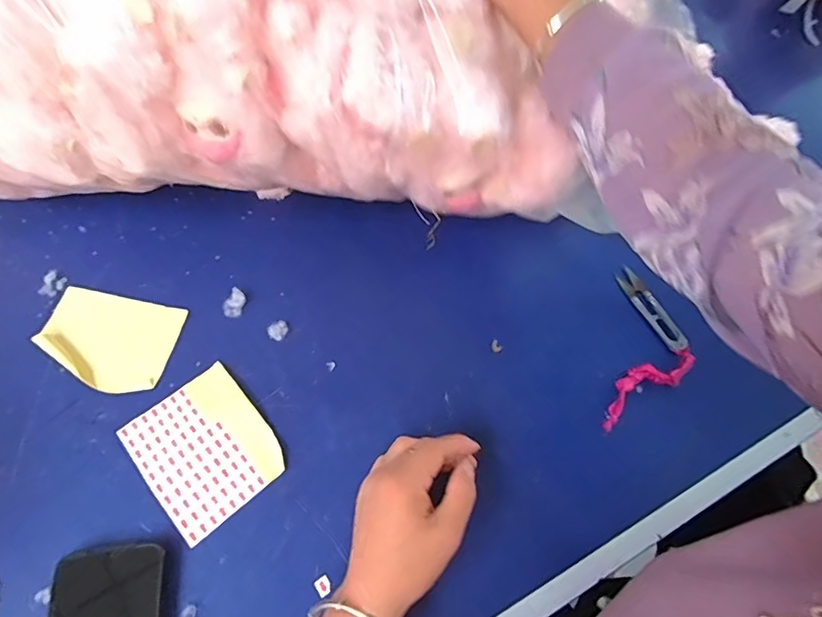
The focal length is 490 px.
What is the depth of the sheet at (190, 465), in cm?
42.9
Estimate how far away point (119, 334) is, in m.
0.46
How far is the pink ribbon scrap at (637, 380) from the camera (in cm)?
47.3
